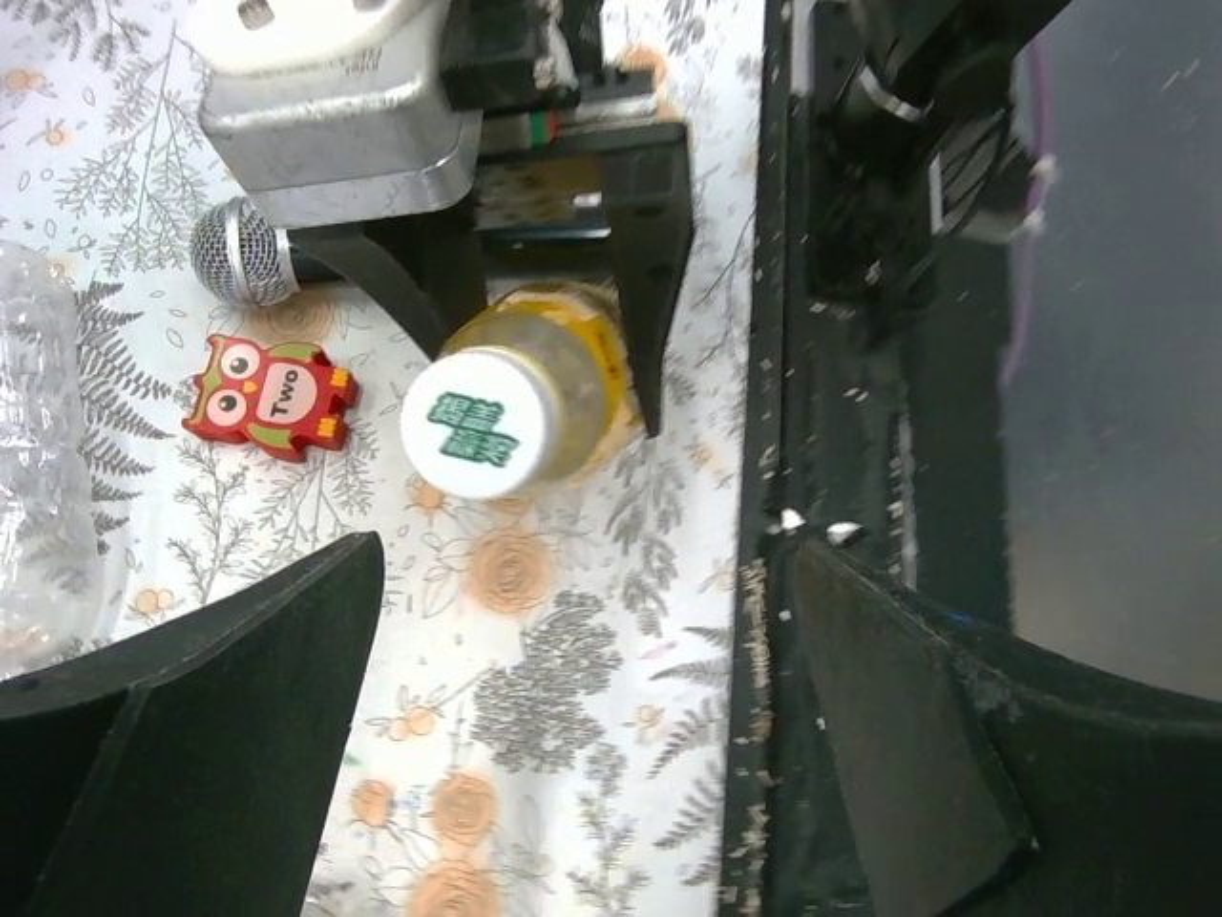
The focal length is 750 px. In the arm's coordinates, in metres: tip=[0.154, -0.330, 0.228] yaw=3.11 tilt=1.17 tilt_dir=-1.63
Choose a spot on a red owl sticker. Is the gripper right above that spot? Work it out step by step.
Red owl sticker: at (281, 396)
Going straight down, the gripper lands at: (555, 631)
Error right in the image: about -0.131 m
Error up in the image: about 0.103 m
Image right, in the arm's axes = (cos(yaw), sin(yaw)) = (cos(3.11), sin(3.11)) = (-1.000, 0.032)
Image up, in the arm's axes = (-sin(yaw), cos(yaw)) = (-0.032, -1.000)
Move = error right * image right + error up * image up = -0.131 * (-1.000, 0.032) + 0.103 * (-0.032, -1.000) = (0.128, -0.107) m
Target = tip + move = (0.154, -0.330) + (0.128, -0.107) = (0.282, -0.437) m
Length of the move = sqrt(0.128^2 + (-0.107)^2) = 0.167 m
Lined up (within 0.02 m)? 0.167 >= 0.02, so no
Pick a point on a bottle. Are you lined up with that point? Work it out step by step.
Bottle: at (48, 543)
Going straight down, the gripper lands at: (555, 631)
Error right in the image: about -0.233 m
Error up in the image: about 0.035 m
Image right, in the arm's axes = (cos(yaw), sin(yaw)) = (cos(3.11), sin(3.11)) = (-1.000, 0.032)
Image up, in the arm's axes = (-sin(yaw), cos(yaw)) = (-0.032, -1.000)
Move = error right * image right + error up * image up = -0.233 * (-1.000, 0.032) + 0.035 * (-0.032, -1.000) = (0.232, -0.042) m
Target = tip + move = (0.154, -0.330) + (0.232, -0.042) = (0.386, -0.372) m
Length of the move = sqrt(0.232^2 + (-0.042)^2) = 0.236 m
Lined up (within 0.02 m)? 0.236 >= 0.02, so no
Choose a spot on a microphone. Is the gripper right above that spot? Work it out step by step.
Microphone: at (243, 258)
Going straight down, the gripper lands at: (555, 631)
Error right in the image: about -0.146 m
Error up in the image: about 0.157 m
Image right, in the arm's axes = (cos(yaw), sin(yaw)) = (cos(3.11), sin(3.11)) = (-1.000, 0.032)
Image up, in the arm's axes = (-sin(yaw), cos(yaw)) = (-0.032, -1.000)
Move = error right * image right + error up * image up = -0.146 * (-1.000, 0.032) + 0.157 * (-0.032, -1.000) = (0.141, -0.162) m
Target = tip + move = (0.154, -0.330) + (0.141, -0.162) = (0.295, -0.492) m
Length of the move = sqrt(0.141^2 + (-0.162)^2) = 0.215 m
Lined up (within 0.02 m)? 0.215 >= 0.02, so no
